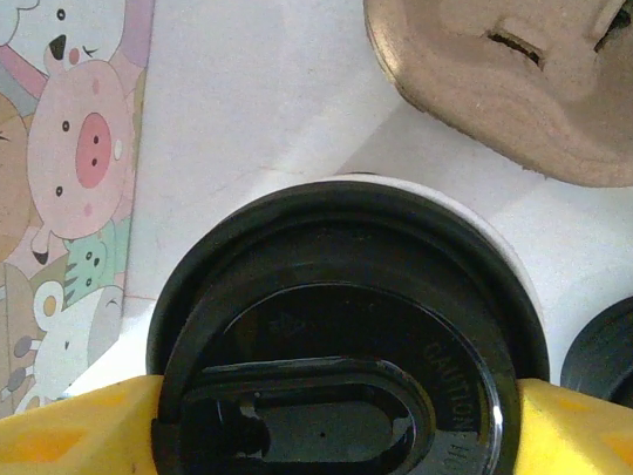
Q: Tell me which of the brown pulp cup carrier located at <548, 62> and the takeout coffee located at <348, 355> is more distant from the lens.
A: the brown pulp cup carrier
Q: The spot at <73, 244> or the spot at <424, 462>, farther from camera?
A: the spot at <73, 244>
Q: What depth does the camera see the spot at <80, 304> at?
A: roughly 198 millimeters
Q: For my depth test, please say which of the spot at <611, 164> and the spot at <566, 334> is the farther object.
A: the spot at <566, 334>
